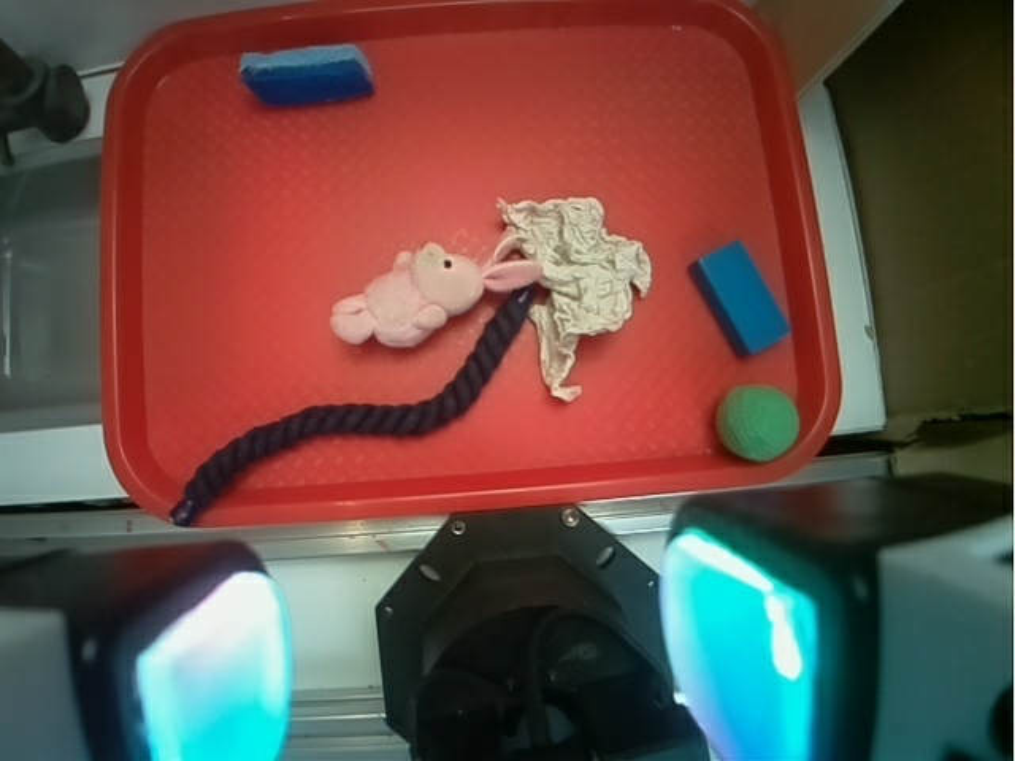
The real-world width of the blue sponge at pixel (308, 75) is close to three centimetres.
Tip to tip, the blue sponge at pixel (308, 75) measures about seven centimetres.
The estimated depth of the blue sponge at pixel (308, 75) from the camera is twenty-eight centimetres.
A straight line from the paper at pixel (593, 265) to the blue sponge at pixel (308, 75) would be nineteen centimetres long.
